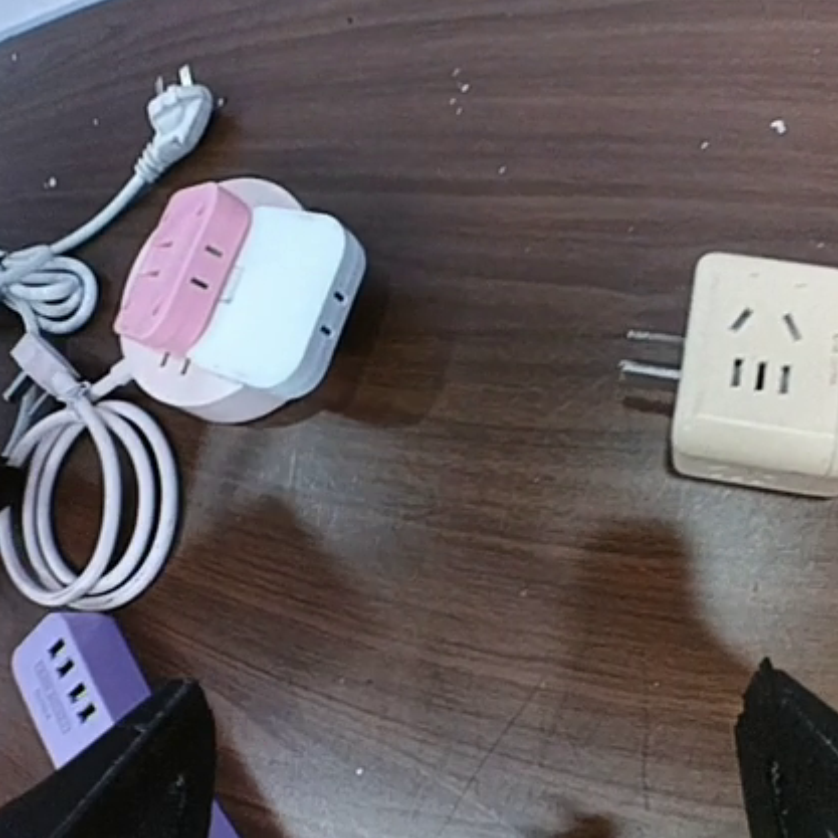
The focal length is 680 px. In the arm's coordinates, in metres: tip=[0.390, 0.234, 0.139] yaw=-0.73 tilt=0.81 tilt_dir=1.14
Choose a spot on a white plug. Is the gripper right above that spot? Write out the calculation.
White plug: at (784, 402)
Spot straight below the gripper: (594, 654)
Error right in the picture ≈ 0.061 m
Error up in the picture ≈ 0.062 m
Picture right, in the arm's axes = (cos(yaw), sin(yaw)) = (cos(-0.73), sin(-0.73)) = (0.745, -0.667)
Picture up, in the arm's axes = (-sin(yaw), cos(yaw)) = (0.667, 0.745)
Move = error right · picture right + error up · picture up = 0.061 · (0.745, -0.667) + 0.062 · (0.667, 0.745) = (0.087, 0.006) m
New position = tip + move = (0.390, 0.234) + (0.087, 0.006) = (0.477, 0.240) m
Distance to move = √(0.087² + 0.006²) = 0.087 m
Lined up (within 0.02 m)? 0.087 ≥ 0.02, so no
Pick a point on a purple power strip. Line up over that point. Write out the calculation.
Purple power strip: at (79, 676)
Spot straight below the gripper: (594, 654)
Error right in the picture ≈ -0.199 m
Error up in the picture ≈ -0.021 m
Picture right, in the arm's axes = (cos(yaw), sin(yaw)) = (cos(-0.73), sin(-0.73)) = (0.745, -0.667)
Picture up, in the arm's axes = (-sin(yaw), cos(yaw)) = (0.667, 0.745)
Move = error right · picture right + error up · picture up = -0.199 · (0.745, -0.667) + (-0.021) · (0.667, 0.745) = (-0.162, 0.117) m
New position = tip + move = (0.390, 0.234) + (-0.162, 0.117) = (0.228, 0.351) m
Distance to move = √((-0.162)² + 0.117²) = 0.200 m
Lined up to begin with (within 0.02 m)? 0.200 ≥ 0.02, so no
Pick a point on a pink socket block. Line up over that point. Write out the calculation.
Pink socket block: at (185, 262)
Spot straight below the gripper: (594, 654)
Error right in the picture ≈ -0.113 m
Error up in the picture ≈ 0.125 m
Picture right, in the arm's axes = (cos(yaw), sin(yaw)) = (cos(-0.73), sin(-0.73)) = (0.745, -0.667)
Picture up, in the arm's axes = (-sin(yaw), cos(yaw)) = (0.667, 0.745)
Move = error right · picture right + error up · picture up = -0.113 · (0.745, -0.667) + 0.125 · (0.667, 0.745) = (-0.001, 0.168) m
New position = tip + move = (0.390, 0.234) + (-0.001, 0.168) = (0.389, 0.402) m
Distance to move = √((-0.001)² + 0.168²) = 0.168 m
Lined up to begin with (within 0.02 m)? 0.168 ≥ 0.02, so no
